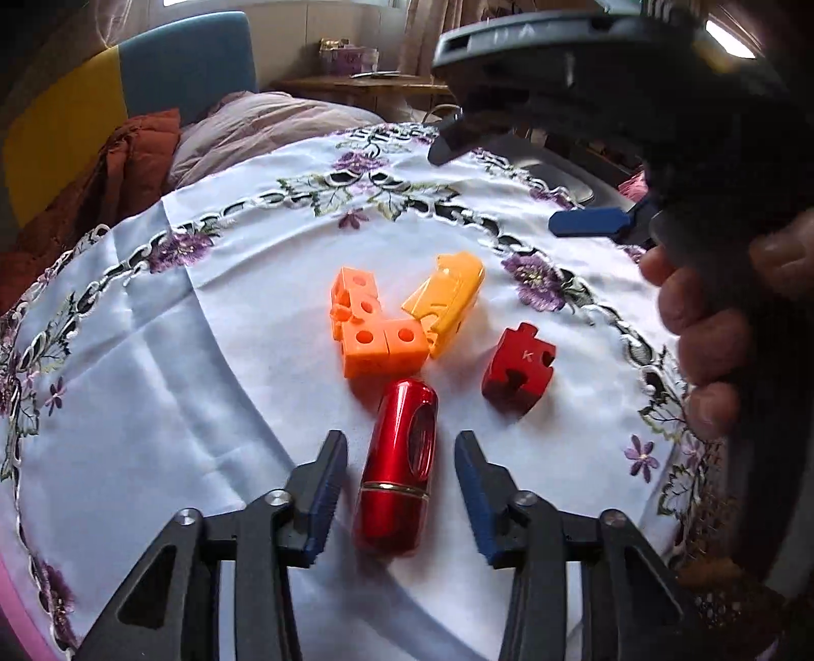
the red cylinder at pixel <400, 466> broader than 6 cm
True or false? false
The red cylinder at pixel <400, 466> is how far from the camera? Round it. The depth is 11 cm.
